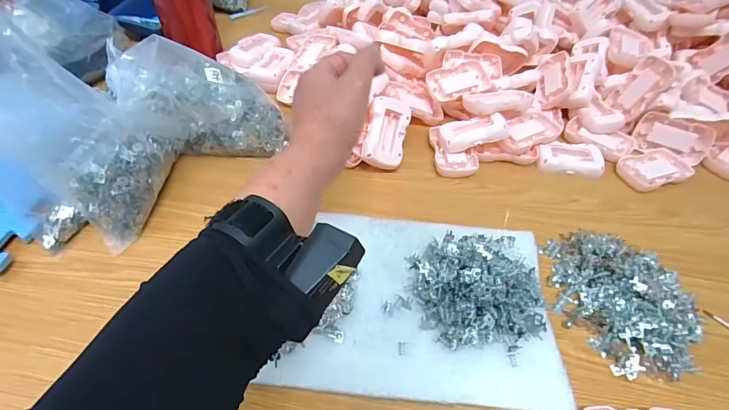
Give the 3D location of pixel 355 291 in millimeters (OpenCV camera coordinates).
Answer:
(-9, 85, 384)

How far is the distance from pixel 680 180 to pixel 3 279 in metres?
0.795

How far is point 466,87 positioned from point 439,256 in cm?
28.7

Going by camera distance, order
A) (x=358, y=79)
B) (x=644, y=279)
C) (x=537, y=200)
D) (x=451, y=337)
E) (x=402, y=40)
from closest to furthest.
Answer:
(x=358, y=79) → (x=451, y=337) → (x=644, y=279) → (x=537, y=200) → (x=402, y=40)

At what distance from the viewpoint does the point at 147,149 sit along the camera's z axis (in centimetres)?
44.2

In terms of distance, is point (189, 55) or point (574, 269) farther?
point (189, 55)

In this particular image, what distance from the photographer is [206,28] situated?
64.1 cm

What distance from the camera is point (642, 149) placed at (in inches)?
22.00

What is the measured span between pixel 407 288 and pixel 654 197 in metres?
0.359

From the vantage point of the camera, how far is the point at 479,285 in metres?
0.358

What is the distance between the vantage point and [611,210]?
1.599 ft

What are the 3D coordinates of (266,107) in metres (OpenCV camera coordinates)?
(-0.123, -0.123, 0.490)

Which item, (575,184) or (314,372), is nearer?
(314,372)

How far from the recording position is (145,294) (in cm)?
21.2

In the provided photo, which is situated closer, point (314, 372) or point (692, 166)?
point (314, 372)

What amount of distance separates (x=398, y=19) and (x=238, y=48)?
273mm

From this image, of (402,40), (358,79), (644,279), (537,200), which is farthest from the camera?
(402,40)

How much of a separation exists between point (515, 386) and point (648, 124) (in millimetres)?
438

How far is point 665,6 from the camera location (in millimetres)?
640

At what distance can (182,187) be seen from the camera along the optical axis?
493mm

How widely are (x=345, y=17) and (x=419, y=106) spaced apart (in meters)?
0.252

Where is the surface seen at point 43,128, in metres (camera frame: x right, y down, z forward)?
(-0.307, -0.073, 0.371)

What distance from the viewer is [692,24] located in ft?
1.977
